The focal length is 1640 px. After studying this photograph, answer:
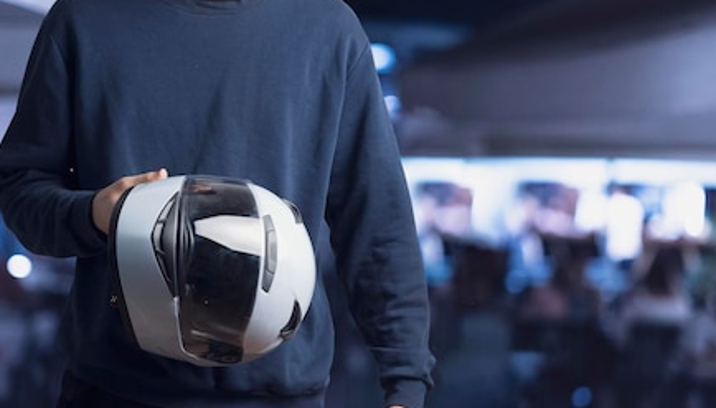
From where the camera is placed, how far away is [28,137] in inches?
76.2

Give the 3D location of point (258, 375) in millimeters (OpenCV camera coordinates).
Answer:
(-115, 198, 1892)

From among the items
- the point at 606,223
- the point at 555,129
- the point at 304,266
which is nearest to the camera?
the point at 304,266

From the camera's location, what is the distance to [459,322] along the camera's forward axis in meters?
7.75

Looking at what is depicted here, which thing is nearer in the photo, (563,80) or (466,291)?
(563,80)

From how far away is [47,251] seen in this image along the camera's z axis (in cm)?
193

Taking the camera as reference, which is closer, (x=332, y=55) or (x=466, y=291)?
(x=332, y=55)

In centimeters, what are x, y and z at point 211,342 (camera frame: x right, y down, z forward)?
(-16, 15, 181)

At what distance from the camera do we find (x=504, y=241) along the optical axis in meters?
19.5

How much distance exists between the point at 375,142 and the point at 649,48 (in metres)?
4.06

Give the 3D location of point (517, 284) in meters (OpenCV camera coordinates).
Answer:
(1.35, 0.69, 13.91)

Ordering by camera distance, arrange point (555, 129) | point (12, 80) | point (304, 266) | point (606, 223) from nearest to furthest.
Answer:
point (304, 266), point (12, 80), point (555, 129), point (606, 223)

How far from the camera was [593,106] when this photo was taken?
6383 millimetres

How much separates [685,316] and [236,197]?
28.8 feet

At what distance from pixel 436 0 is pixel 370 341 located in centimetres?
2684

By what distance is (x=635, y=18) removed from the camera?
6.29 metres

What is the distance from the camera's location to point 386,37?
26.8m

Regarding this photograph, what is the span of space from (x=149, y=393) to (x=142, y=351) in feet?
0.16

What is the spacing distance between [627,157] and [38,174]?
8.94 metres

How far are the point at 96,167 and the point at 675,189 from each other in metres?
19.1

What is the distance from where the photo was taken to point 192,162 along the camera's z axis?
191cm

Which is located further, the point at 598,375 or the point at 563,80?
the point at 598,375

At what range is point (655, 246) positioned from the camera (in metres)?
13.0
